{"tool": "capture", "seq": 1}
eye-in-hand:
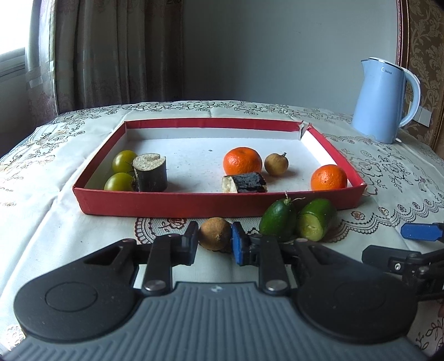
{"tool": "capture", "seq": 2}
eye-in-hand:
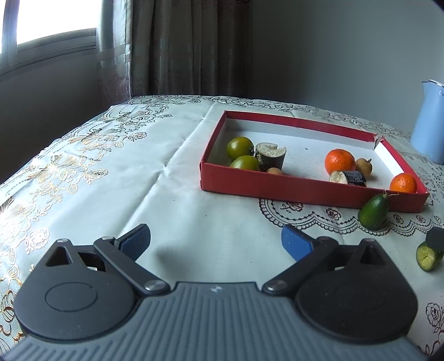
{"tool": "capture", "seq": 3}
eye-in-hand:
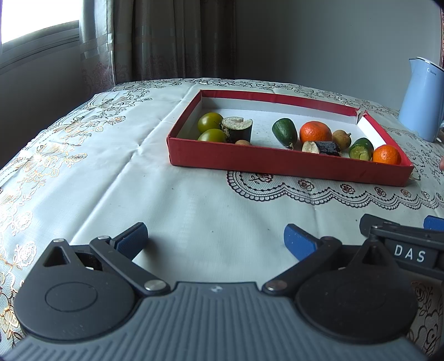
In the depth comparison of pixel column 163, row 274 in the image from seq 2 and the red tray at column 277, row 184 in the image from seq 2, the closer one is pixel column 163, row 274 in the image from seq 2.
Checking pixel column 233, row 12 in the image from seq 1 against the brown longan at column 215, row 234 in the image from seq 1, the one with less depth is the brown longan at column 215, row 234 in the image from seq 1.
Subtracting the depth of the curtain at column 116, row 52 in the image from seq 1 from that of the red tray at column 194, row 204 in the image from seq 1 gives -0.48 metres.
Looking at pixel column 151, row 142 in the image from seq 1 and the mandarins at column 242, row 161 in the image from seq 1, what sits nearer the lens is the mandarins at column 242, row 161 in the image from seq 1.
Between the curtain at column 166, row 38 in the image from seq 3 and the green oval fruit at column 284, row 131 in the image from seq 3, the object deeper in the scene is the curtain.
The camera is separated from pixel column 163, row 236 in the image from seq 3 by 0.15 metres.
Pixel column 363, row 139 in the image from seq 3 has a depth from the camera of 0.22 metres.
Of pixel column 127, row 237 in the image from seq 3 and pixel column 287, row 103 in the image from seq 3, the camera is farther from pixel column 287, row 103 in the image from seq 3.
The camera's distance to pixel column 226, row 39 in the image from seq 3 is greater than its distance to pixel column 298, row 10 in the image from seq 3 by 0.27 metres.
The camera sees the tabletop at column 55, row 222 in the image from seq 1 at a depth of 0.16 metres.
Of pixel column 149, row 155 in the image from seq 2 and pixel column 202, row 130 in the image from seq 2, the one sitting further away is pixel column 202, row 130 in the image from seq 2.
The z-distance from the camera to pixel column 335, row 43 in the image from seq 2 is 0.80 metres.
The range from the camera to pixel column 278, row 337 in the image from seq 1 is 0.04 metres.
